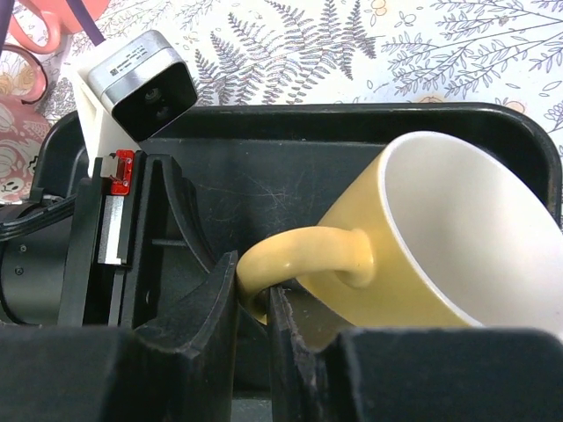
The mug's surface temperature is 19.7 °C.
Along the viewing direction, how far away is the black tray at pixel column 273, row 176? Roughly is fine. I'd say 0.25 m.
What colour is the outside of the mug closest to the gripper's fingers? Pale yellow
I'm checking: pixel column 302, row 115 further than 0.1 m from the camera? Yes
Roughly how far is pixel column 207, row 340 from pixel column 162, row 106 in the actual scene? Roughly is fine. That's roughly 0.15 m.
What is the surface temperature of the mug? 19.7 °C
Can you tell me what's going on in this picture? A black gripper is at the handle of a mug over a dark tray, which sits on a surface with a leafy botanical pattern.
Now find how far pixel column 140, row 72 is from the black tray at pixel column 273, row 176. Roughly is fine. Estimated: 0.11 m.
